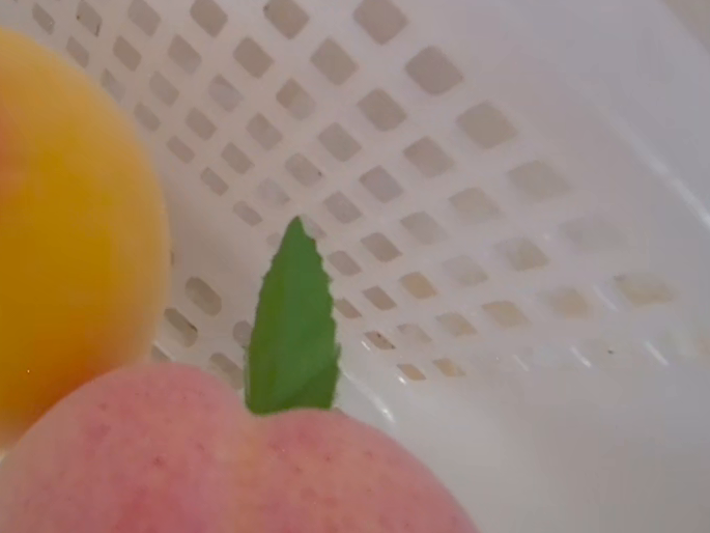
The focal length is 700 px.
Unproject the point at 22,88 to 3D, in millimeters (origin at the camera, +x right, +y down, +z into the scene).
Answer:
(-51, -26, 98)

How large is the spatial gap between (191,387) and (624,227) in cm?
6.3

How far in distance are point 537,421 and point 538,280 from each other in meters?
0.040

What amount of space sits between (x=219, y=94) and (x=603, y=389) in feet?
0.280

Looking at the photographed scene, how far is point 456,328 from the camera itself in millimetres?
149

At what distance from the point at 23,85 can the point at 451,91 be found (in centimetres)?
6.4

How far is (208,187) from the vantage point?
0.159 meters

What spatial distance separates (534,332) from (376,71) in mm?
55

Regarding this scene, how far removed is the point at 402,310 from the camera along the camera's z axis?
155 mm

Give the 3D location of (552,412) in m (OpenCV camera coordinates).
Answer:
(0.036, 0.026, 0.149)

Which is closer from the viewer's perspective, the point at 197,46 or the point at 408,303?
the point at 197,46

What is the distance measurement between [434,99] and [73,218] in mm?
57

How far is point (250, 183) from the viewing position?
0.491ft

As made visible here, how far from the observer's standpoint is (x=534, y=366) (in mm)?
144

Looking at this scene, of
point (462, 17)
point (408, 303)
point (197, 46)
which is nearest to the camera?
point (462, 17)

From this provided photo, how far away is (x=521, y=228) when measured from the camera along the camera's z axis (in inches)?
4.55

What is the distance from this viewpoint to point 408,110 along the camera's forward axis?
4.32 inches

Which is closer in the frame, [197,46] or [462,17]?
[462,17]

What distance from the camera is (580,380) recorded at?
0.137m

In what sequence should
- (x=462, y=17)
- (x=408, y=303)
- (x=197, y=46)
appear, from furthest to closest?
(x=408, y=303)
(x=197, y=46)
(x=462, y=17)

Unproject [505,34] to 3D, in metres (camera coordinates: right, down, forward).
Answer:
(0.018, -0.028, 0.092)

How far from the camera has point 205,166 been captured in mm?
154
